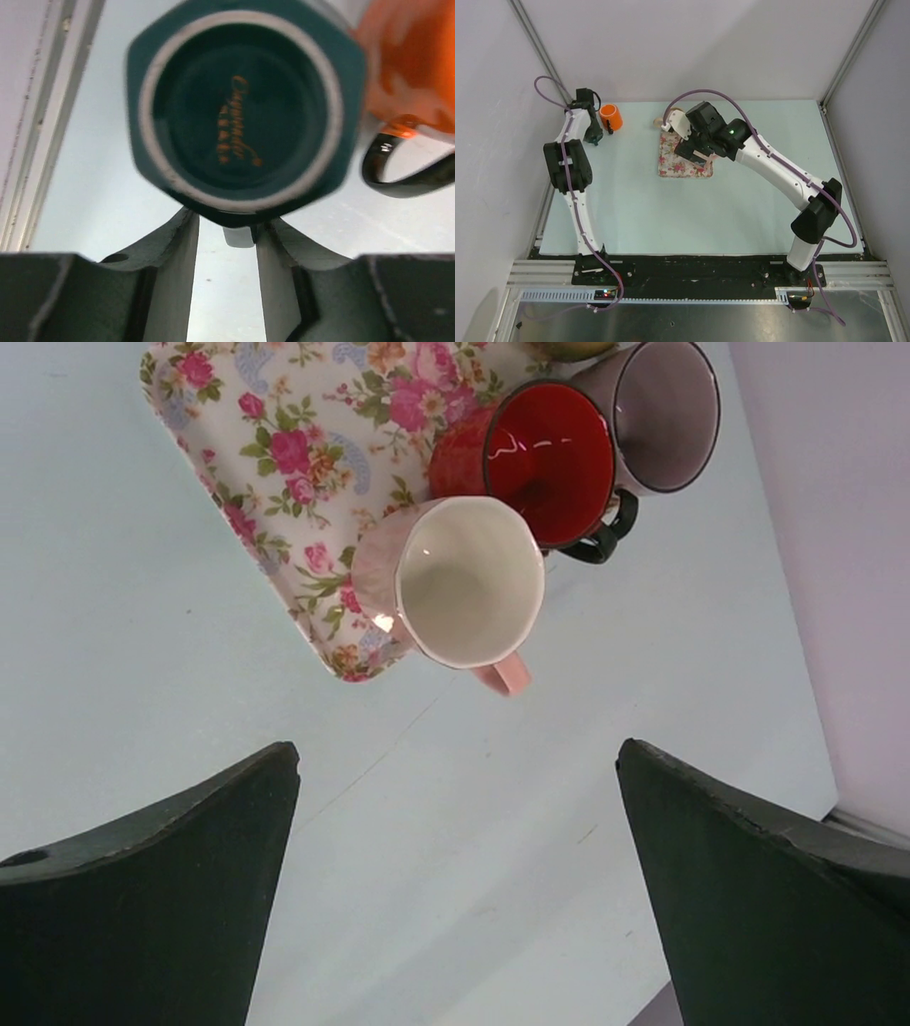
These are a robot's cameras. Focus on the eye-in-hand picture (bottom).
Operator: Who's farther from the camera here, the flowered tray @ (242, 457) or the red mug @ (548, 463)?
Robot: the red mug
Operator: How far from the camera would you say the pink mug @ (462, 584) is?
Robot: 347 millimeters
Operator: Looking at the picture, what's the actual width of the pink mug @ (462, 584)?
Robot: 108 millimeters
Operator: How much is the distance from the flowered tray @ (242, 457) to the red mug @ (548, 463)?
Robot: 189 millimeters
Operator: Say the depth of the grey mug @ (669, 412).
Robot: 356 millimeters
